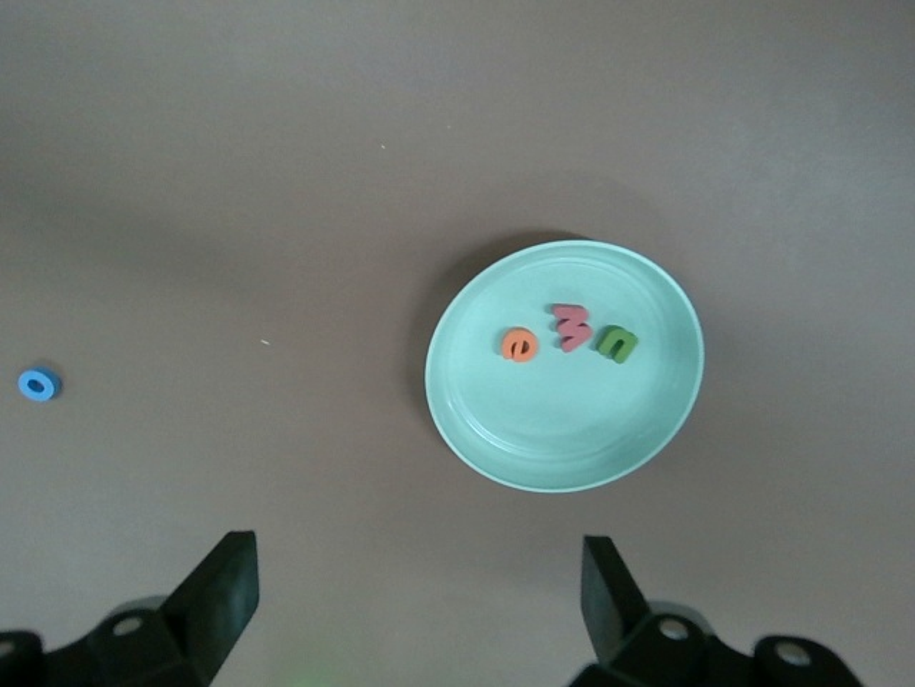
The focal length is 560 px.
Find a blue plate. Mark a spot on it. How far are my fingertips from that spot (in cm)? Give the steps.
Where the fingertips would meet: pixel (424, 547), depth ~ 16.4 cm
Blue plate: pixel (561, 421), depth ~ 43.3 cm
Ahead = object depth - fingertip depth = 43.3 - 16.4 = 26.9 cm
Right of the fingertips ~ 8.9 cm
Down from the fingertips ~ -0.1 cm
Total distance = sqrt(ahead**2 + right**2 + down**2) = sqrt(26.9**2 + 8.9**2 + (-0.1)**2) = 28.3 cm
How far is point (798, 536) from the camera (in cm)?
48.7
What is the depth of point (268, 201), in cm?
36.6
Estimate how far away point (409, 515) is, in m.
0.469
